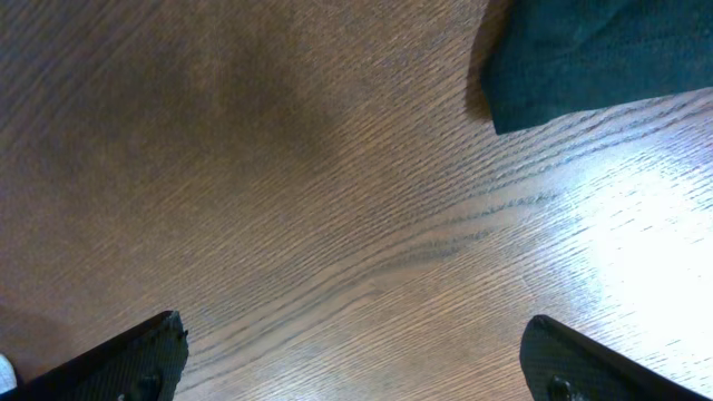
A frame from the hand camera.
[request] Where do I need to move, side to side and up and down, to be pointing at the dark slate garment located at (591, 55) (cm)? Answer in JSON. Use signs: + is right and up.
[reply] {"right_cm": 9.3, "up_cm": 6.4}
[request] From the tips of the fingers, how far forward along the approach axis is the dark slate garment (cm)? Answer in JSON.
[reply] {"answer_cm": 8.0}
